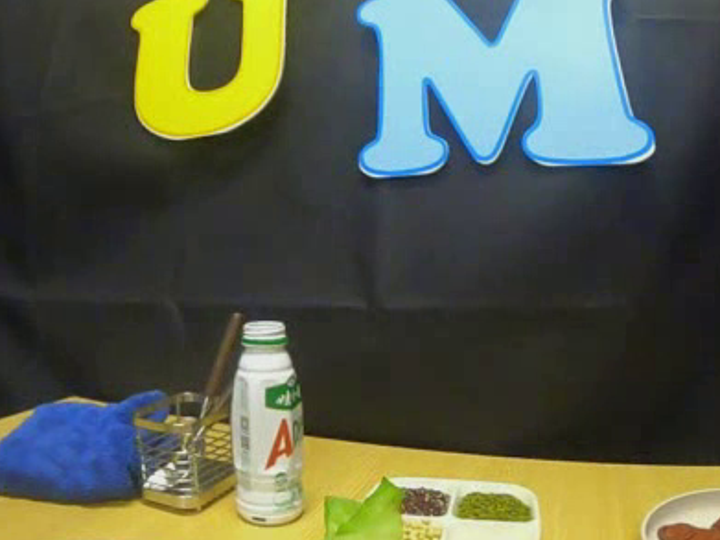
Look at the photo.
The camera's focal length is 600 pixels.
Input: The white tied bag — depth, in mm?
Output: Not in frame.
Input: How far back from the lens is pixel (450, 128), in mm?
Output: 714
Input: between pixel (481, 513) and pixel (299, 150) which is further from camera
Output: pixel (299, 150)
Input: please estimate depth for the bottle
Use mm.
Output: 493
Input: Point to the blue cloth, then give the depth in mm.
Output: (74, 446), 532 mm
